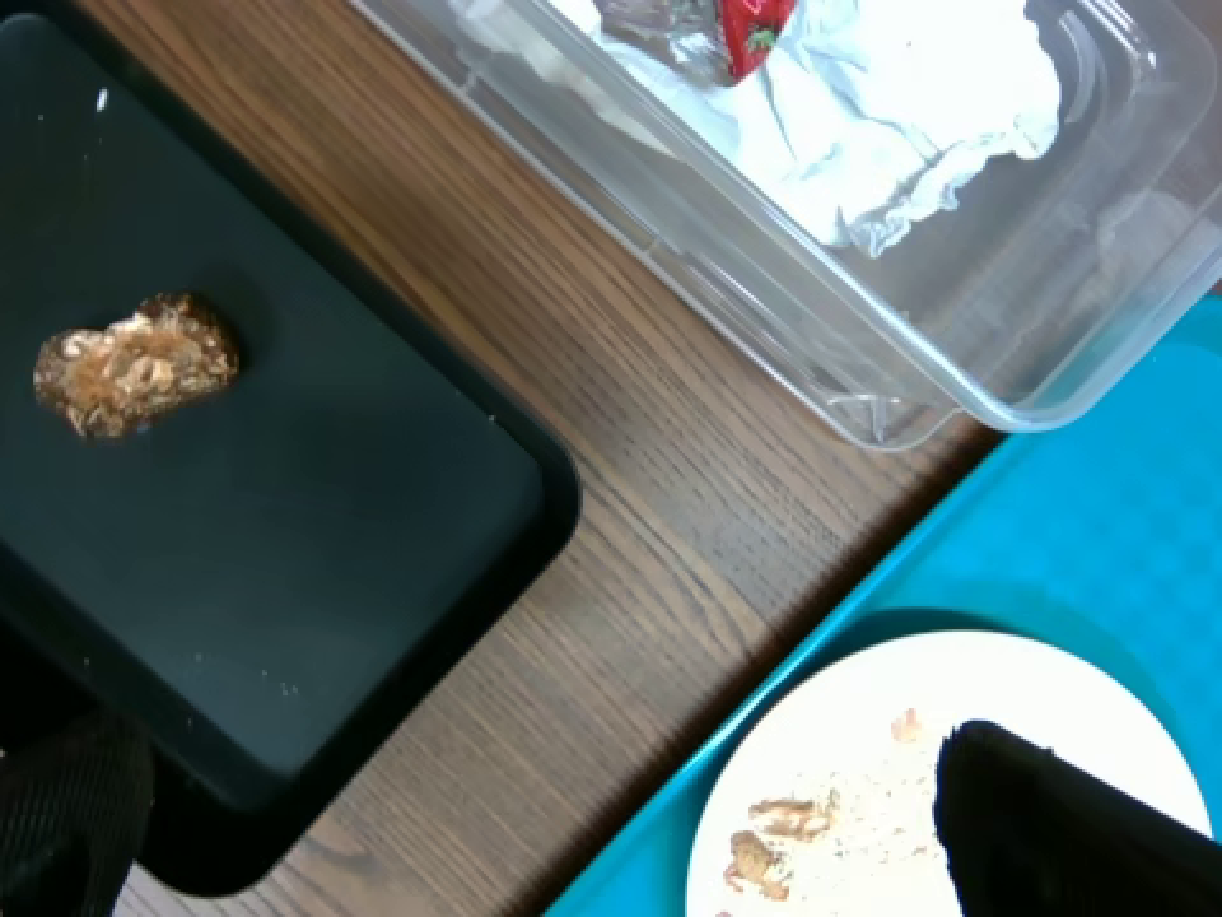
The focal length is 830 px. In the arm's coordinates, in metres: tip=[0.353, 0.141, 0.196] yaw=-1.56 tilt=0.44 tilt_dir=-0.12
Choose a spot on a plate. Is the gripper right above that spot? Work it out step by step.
Plate: at (841, 750)
Spot straight below the gripper: (508, 545)
Gap right in the picture: about 0.120 m
Gap up in the picture: about -0.072 m
Picture right, in the arm's axes = (cos(yaw), sin(yaw)) = (cos(-1.56), sin(-1.56)) = (0.011, -1.000)
Picture up, in the arm's axes = (-sin(yaw), cos(yaw)) = (1.000, 0.011)
Move = gap right * picture right + gap up * picture up = 0.120 * (0.011, -1.000) + (-0.072) * (1.000, 0.011) = (-0.071, -0.121) m
New position = tip + move = (0.353, 0.141) + (-0.071, -0.121) = (0.282, 0.020) m
Length of the move = sqrt((-0.071)^2 + (-0.121)^2) = 0.140 m
Lined up (within 0.02 m)? 0.140 >= 0.02, so no
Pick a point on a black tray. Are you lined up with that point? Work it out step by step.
Black tray: at (230, 574)
Spot straight below the gripper: (508, 545)
Gap right in the picture: about -0.098 m
Gap up in the picture: about -0.011 m
Picture right, in the arm's axes = (cos(yaw), sin(yaw)) = (cos(-1.56), sin(-1.56)) = (0.011, -1.000)
Picture up, in the arm's axes = (-sin(yaw), cos(yaw)) = (1.000, 0.011)
Move = gap right * picture right + gap up * picture up = -0.098 * (0.011, -1.000) + (-0.011) * (1.000, 0.011) = (-0.012, 0.098) m
New position = tip + move = (0.353, 0.141) + (-0.012, 0.098) = (0.341, 0.239) m
Length of the move = sqrt((-0.012)^2 + 0.098^2) = 0.099 m
Lined up (within 0.02 m)? 0.099 >= 0.02, so no
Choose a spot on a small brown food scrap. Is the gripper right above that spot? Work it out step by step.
Small brown food scrap: at (123, 373)
Spot straight below the gripper: (508, 545)
Gap right in the picture: about -0.125 m
Gap up in the picture: about 0.057 m
Picture right, in the arm's axes = (cos(yaw), sin(yaw)) = (cos(-1.56), sin(-1.56)) = (0.011, -1.000)
Picture up, in the arm's axes = (-sin(yaw), cos(yaw)) = (1.000, 0.011)
Move = gap right * picture right + gap up * picture up = -0.125 * (0.011, -1.000) + 0.057 * (1.000, 0.011) = (0.056, 0.126) m
New position = tip + move = (0.353, 0.141) + (0.056, 0.126) = (0.409, 0.267) m
Length of the move = sqrt(0.056^2 + 0.126^2) = 0.138 m
Lined up (within 0.02 m)? 0.138 >= 0.02, so no
